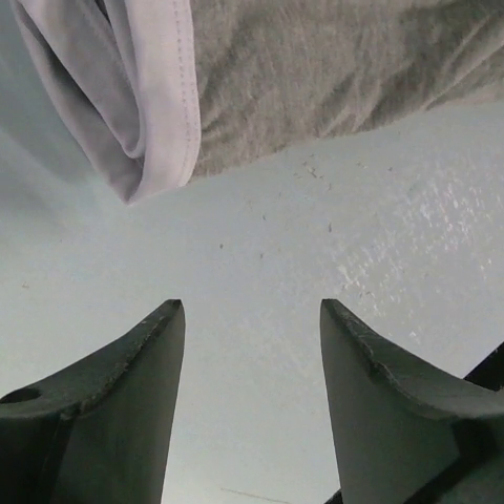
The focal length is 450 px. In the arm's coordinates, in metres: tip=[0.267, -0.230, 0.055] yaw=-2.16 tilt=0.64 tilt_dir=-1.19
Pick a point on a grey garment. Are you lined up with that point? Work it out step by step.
Grey garment: pixel (318, 68)
Going straight down, the gripper lands at: (206, 261)
Error right in the picture ≈ 0.036 m
Error up in the picture ≈ 0.076 m
Picture right, in the arm's axes = (cos(yaw), sin(yaw)) = (cos(-2.16), sin(-2.16)) = (-0.556, -0.831)
Picture up, in the arm's axes = (-sin(yaw), cos(yaw)) = (0.831, -0.556)
Move = error right * picture right + error up * picture up = 0.036 * (-0.556, -0.831) + 0.076 * (0.831, -0.556) = (0.043, -0.072) m
Goal = tip + move = (0.267, -0.230) + (0.043, -0.072) = (0.310, -0.302) m
Length of the move = sqrt(0.043^2 + (-0.072)^2) = 0.084 m
Lined up (within 0.02 m)? 0.084 >= 0.02, so no
